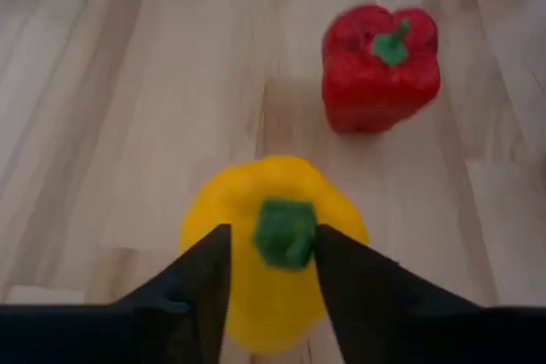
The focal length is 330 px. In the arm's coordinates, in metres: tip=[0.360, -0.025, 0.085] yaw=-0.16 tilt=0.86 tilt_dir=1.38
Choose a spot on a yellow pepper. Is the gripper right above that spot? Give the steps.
Yellow pepper: at (270, 252)
Going straight down, the gripper lands at: (278, 242)
Error right in the picture ≈ -0.002 m
Error up in the picture ≈ -0.002 m
Picture right, in the arm's axes = (cos(yaw), sin(yaw)) = (cos(-0.16), sin(-0.16)) = (0.987, -0.159)
Picture up, in the arm's axes = (-sin(yaw), cos(yaw)) = (0.159, 0.987)
Move = error right · picture right + error up · picture up = -0.002 · (0.987, -0.159) + (-0.002) · (0.159, 0.987) = (-0.002, -0.002) m
Goal = tip + move = (0.360, -0.025) + (-0.002, -0.002) = (0.358, -0.027) m
Length of the move = √((-0.002)² + (-0.002)²) = 0.003 m
Lined up (within 0.02 m)? 0.003 < 0.02, so yes
